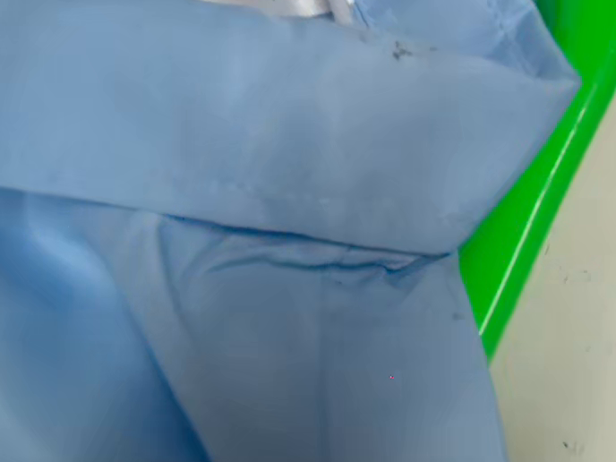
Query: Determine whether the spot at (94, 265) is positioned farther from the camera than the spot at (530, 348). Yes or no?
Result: No.
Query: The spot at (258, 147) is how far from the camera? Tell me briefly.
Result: The estimated depth of the spot at (258, 147) from the camera is 11 cm.
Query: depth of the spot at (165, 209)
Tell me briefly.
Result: The spot at (165, 209) has a depth from the camera of 11 cm.
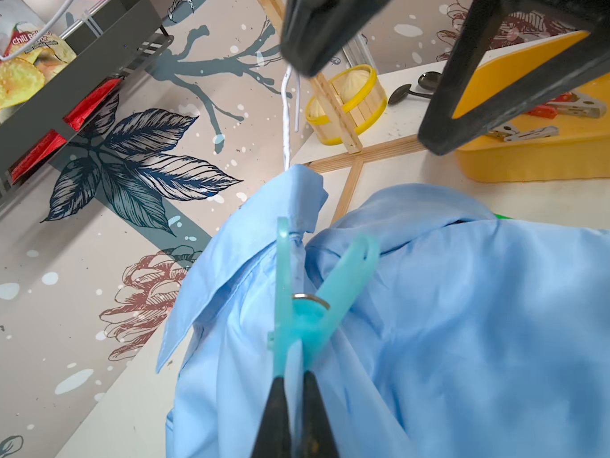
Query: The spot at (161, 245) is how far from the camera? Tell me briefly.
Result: The estimated depth of the spot at (161, 245) from the camera is 62 cm.
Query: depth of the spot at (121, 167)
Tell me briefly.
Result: The spot at (121, 167) has a depth from the camera of 56 cm.
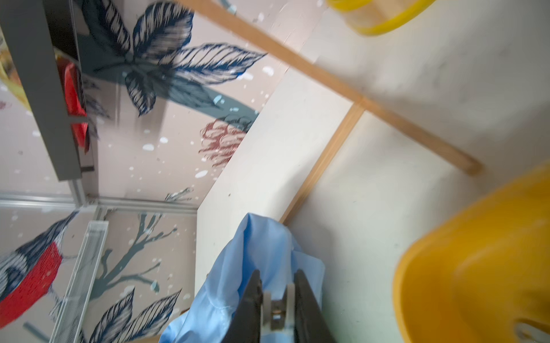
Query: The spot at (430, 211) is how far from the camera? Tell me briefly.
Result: The estimated depth of the spot at (430, 211) from the camera is 18 cm.
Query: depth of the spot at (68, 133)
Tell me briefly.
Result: The spot at (68, 133) has a depth from the camera of 33 cm.
